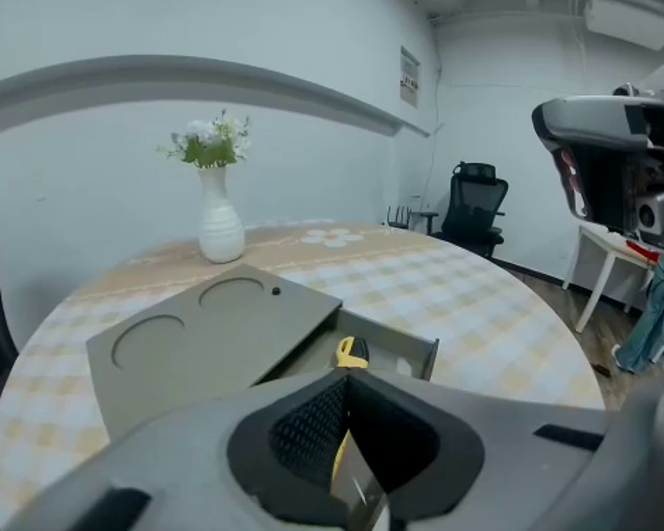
What depth would a depth sensor at the camera report for point (452, 100)?
Answer:
about 1.91 meters
please estimate depth for point (424, 75)
Answer:
about 1.77 meters
Along the viewing direction, how far away is point (249, 367)?
Answer:
about 0.15 meters
How far is point (409, 212) from me, looking through this camera?
Answer:
about 2.15 meters
Who is nearer to the camera, point (522, 353) or point (374, 212)?
Answer:
point (522, 353)
What's the camera's distance to point (407, 114)?
Answer:
about 1.78 meters
